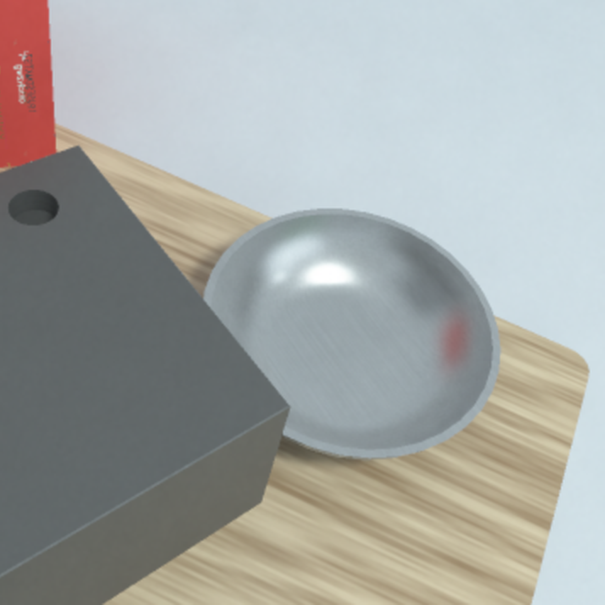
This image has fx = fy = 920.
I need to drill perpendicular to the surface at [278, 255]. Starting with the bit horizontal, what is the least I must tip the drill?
39 degrees

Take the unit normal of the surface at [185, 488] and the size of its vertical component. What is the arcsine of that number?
0 degrees

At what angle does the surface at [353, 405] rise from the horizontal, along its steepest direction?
0 degrees

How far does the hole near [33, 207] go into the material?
0.010 m

